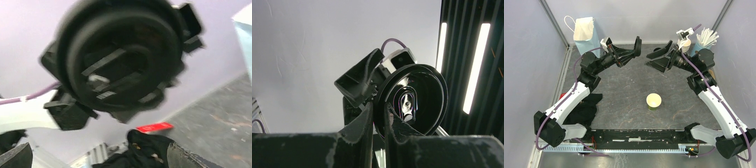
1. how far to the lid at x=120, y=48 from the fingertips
It measures 62 millimeters.
